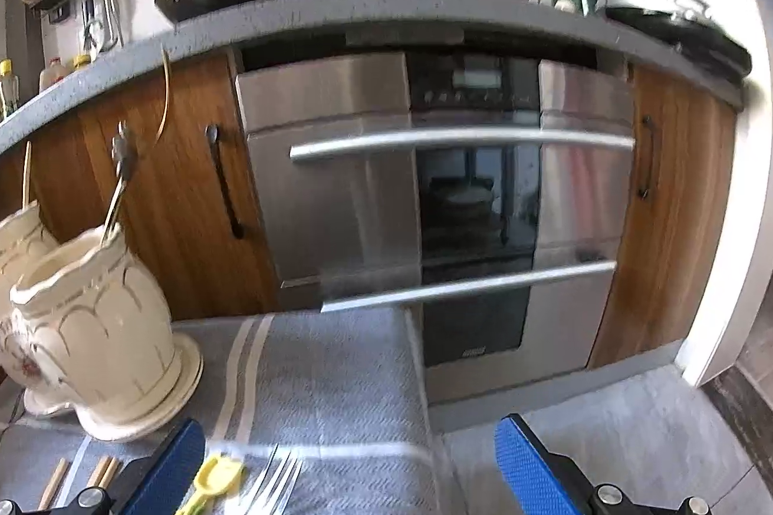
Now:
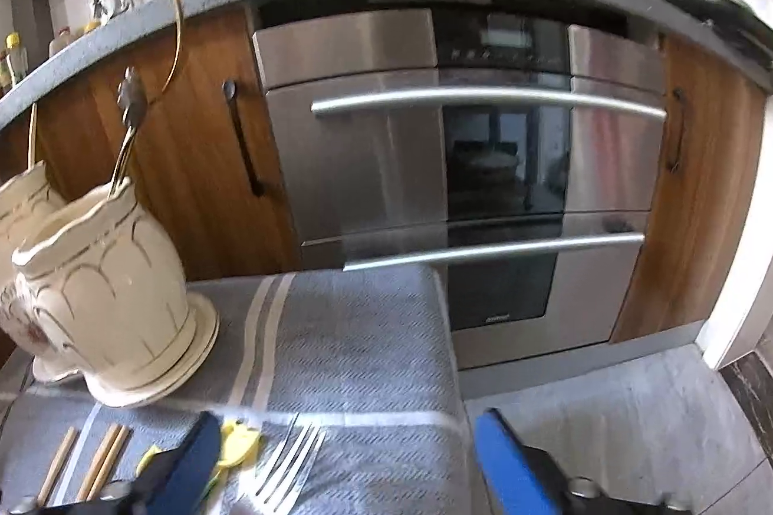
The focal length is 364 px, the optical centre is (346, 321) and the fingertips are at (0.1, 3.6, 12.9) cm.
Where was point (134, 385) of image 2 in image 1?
[124, 419]
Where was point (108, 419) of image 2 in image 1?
[99, 452]
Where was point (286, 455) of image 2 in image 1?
[267, 484]
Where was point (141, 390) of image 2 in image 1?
[130, 425]
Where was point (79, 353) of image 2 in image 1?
[74, 388]
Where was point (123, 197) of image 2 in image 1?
[115, 245]
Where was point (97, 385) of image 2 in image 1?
[89, 418]
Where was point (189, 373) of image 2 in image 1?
[176, 409]
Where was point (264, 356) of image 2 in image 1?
[245, 394]
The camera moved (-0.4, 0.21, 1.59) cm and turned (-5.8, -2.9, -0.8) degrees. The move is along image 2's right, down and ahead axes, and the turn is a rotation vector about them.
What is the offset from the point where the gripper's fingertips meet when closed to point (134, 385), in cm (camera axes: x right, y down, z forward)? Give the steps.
Match in image 1: (124, 419)
Lens distortion: too large to triangulate
Estimated depth ≈ 17.4 cm
Right of the camera ≈ -11.7 cm
Down from the camera ≈ 3.6 cm
Offset = (right, down, depth) - fingertips = (-11.7, 3.6, 17.4) - (0.1, 3.6, 12.9) = (-11.8, 0.0, 4.5) cm
Between the fingers? no
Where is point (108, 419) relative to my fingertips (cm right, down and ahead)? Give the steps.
Match in image 1: (99, 452)
Lens distortion: too large to triangulate
Estimated depth ≈ 19.1 cm
Right of the camera ≈ -15.3 cm
Down from the camera ≈ 6.3 cm
Offset = (right, down, depth) - fingertips = (-15.3, 6.3, 19.1) - (0.1, 3.6, 12.9) = (-15.4, 2.7, 6.2) cm
Between the fingers? no
